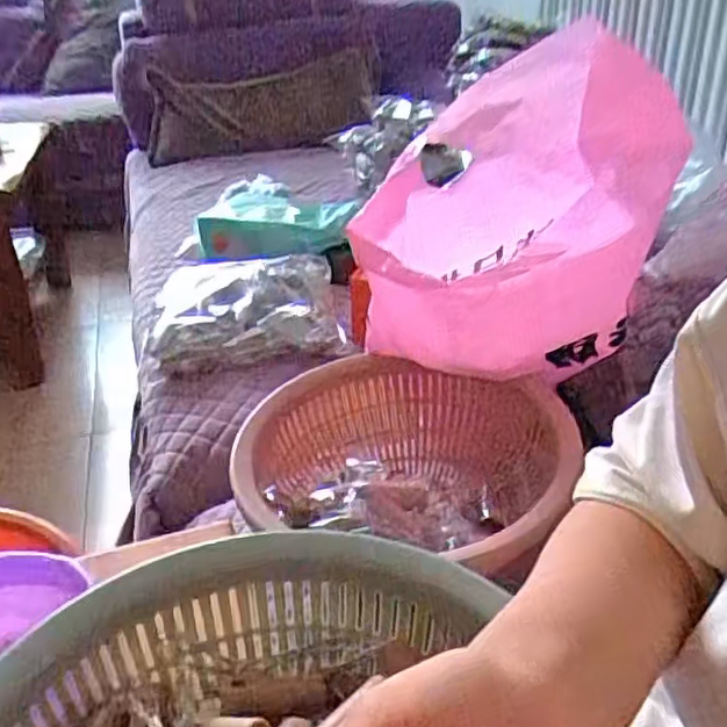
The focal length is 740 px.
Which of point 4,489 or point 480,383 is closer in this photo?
point 480,383

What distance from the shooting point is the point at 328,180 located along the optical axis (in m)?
1.466

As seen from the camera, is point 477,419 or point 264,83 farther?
point 264,83

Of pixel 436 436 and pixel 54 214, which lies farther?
pixel 54 214

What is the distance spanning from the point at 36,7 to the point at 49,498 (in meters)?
1.664

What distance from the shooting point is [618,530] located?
1.063ft

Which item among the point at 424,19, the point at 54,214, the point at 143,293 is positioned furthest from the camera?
the point at 54,214

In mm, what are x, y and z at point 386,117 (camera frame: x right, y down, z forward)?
(43, -467, 1417)

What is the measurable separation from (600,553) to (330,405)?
43.9 cm

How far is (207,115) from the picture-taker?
1.898m

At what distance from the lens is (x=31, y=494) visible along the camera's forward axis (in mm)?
1877

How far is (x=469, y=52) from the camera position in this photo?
1631 millimetres

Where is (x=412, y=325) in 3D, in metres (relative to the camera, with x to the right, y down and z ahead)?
(0.041, -0.031, 0.616)

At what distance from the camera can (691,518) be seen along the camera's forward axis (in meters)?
0.309

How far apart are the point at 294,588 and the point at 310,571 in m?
0.013

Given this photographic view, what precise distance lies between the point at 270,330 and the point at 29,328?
1.182 meters

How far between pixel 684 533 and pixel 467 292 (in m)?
0.278

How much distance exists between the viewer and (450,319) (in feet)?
1.945

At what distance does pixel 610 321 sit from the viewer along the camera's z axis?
2.153ft

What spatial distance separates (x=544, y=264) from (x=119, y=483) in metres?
1.327

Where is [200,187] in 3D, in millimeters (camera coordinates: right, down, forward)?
(-359, -387, 1637)

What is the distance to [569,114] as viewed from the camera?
69.6 centimetres

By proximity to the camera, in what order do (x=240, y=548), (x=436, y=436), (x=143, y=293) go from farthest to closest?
1. (x=143, y=293)
2. (x=436, y=436)
3. (x=240, y=548)
